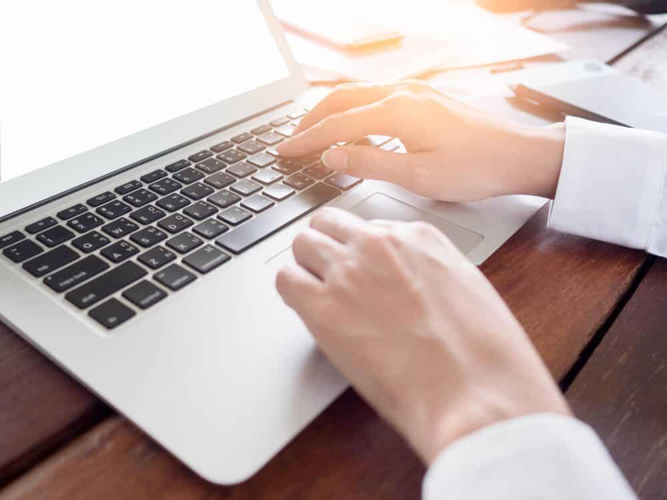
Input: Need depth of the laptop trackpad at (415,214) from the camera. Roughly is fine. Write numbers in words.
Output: Forty-eight centimetres
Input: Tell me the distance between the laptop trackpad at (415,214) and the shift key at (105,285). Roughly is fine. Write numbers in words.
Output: Seventeen centimetres
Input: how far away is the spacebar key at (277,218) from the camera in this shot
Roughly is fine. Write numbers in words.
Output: Forty-six centimetres
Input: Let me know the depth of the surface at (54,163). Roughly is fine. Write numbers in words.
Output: Forty-six centimetres
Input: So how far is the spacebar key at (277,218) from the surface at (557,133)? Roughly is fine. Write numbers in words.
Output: Sixteen centimetres
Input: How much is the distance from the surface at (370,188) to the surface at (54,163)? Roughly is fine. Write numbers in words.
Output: Seventeen centimetres
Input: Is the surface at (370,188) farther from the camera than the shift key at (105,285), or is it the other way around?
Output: The surface at (370,188)
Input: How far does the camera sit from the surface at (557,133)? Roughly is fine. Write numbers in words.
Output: Fifty centimetres
